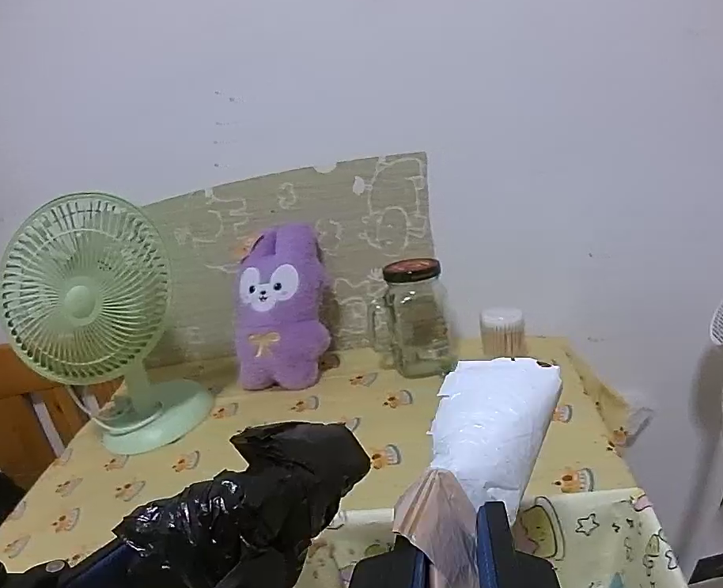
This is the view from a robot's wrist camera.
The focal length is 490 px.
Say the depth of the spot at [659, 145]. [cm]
Looks like 58.9 cm.
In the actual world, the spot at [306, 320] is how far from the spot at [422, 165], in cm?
It comes to 26.0 cm.
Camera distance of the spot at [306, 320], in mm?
637 mm.
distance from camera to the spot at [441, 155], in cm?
64.5 cm.
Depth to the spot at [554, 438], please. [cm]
Its depth is about 42.7 cm.
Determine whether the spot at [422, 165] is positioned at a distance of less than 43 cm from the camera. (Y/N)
N
